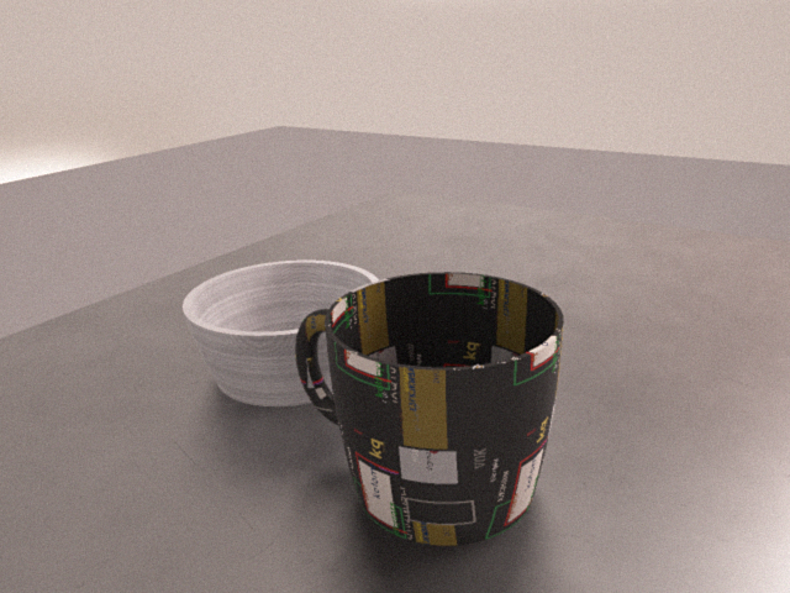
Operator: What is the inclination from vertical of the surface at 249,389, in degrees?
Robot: 17°.
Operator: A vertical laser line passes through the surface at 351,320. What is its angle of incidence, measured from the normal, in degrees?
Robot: 89°.
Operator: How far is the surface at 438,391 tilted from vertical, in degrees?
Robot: 1°.
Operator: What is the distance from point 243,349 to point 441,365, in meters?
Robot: 0.096 metres.
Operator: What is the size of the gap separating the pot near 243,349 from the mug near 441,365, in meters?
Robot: 0.019 metres.
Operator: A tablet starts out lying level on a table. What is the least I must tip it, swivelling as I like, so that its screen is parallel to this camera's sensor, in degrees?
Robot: 68°.
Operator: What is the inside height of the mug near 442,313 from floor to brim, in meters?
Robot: 0.075 metres.
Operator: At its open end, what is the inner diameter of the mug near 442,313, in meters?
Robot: 0.086 metres.
